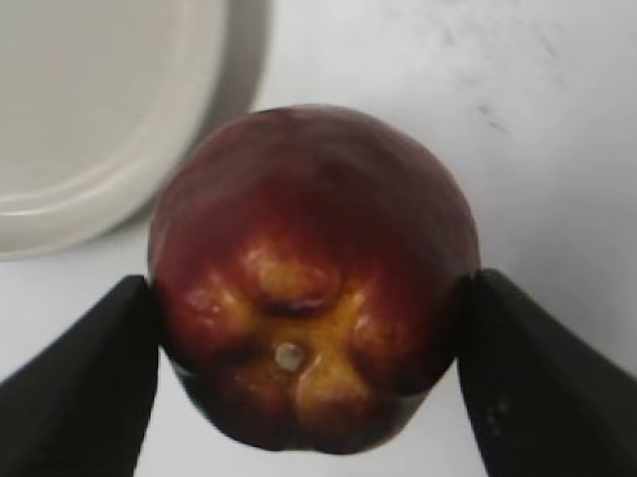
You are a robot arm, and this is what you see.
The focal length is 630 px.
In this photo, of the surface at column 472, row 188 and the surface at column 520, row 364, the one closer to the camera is the surface at column 520, row 364.
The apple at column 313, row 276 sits 0.10 m from the camera.
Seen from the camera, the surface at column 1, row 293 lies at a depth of 0.28 m.
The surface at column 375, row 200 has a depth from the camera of 0.11 m.
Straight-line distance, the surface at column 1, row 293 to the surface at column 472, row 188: 0.20 m.
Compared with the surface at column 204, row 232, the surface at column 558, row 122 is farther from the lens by 0.11 m.
